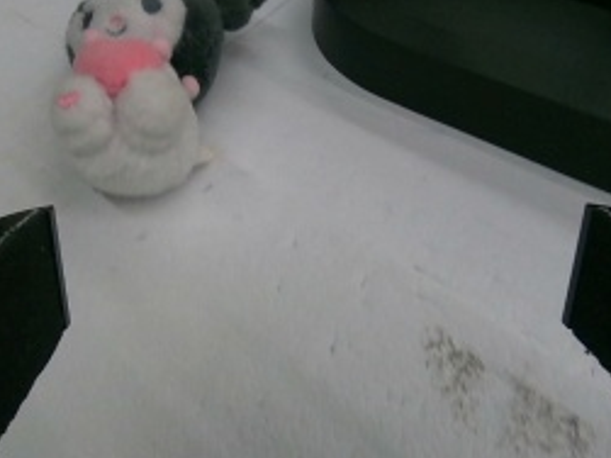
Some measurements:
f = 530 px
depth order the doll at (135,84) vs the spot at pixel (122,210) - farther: the spot at pixel (122,210)
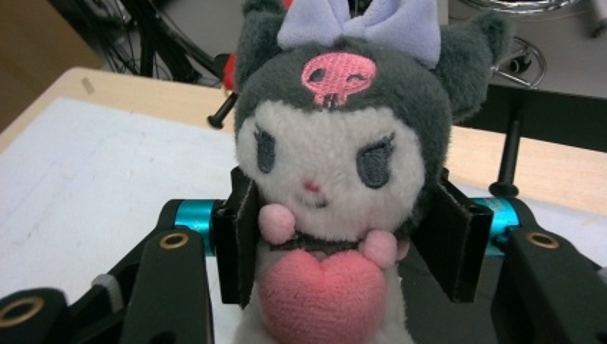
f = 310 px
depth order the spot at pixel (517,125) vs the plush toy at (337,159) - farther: the spot at pixel (517,125)
